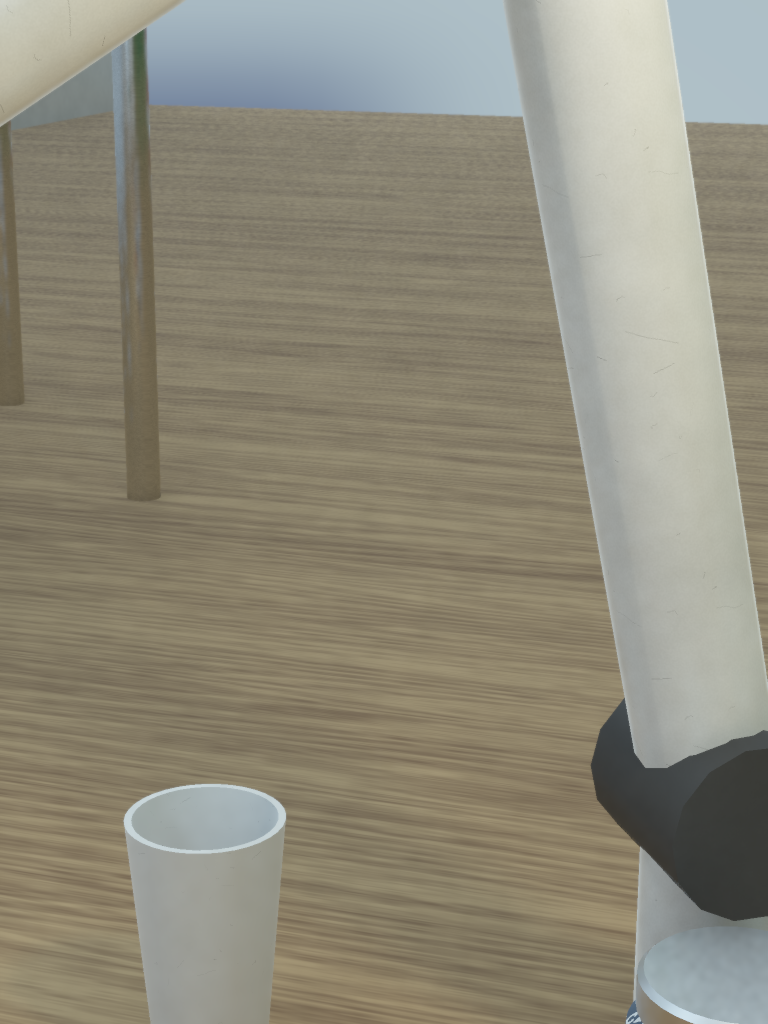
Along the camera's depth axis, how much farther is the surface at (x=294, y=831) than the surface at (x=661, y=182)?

by 413 mm

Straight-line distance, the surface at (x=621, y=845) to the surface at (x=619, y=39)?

528 mm

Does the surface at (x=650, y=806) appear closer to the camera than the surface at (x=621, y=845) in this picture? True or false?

True

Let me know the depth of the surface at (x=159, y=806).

Roughly 819 mm.

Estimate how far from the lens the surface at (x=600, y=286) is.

About 641 mm from the camera.

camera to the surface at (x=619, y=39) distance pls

That's 612 mm.

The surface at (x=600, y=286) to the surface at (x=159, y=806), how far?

They're about 310 mm apart.

